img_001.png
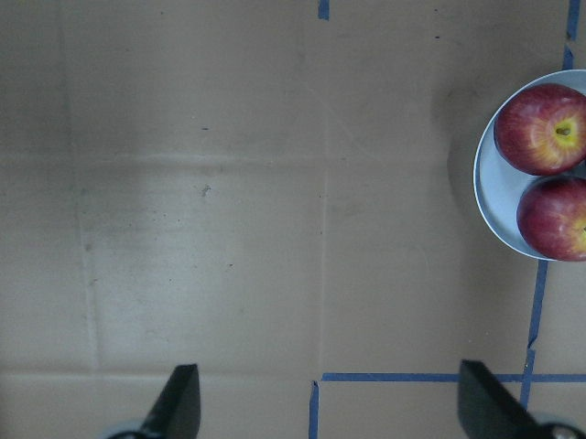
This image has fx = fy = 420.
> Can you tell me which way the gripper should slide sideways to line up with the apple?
right
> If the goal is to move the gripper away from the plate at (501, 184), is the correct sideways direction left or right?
left
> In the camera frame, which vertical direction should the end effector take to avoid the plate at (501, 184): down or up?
down
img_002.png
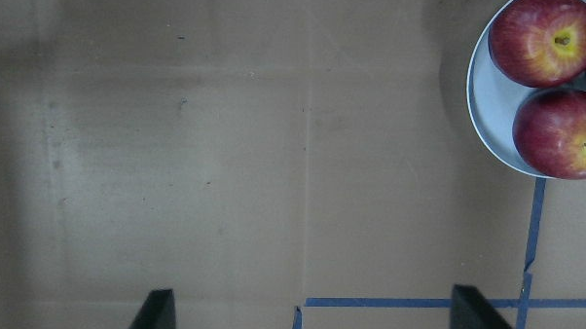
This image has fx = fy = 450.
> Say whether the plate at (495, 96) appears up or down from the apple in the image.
down
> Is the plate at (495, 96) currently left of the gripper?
No
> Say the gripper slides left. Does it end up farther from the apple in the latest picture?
Yes
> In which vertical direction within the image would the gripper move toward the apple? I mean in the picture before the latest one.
up
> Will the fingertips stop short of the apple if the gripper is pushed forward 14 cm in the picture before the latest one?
Yes
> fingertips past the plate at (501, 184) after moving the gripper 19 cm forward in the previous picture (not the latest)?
No
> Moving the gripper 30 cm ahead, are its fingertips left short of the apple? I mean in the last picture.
No
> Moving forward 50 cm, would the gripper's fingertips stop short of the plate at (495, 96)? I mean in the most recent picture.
No
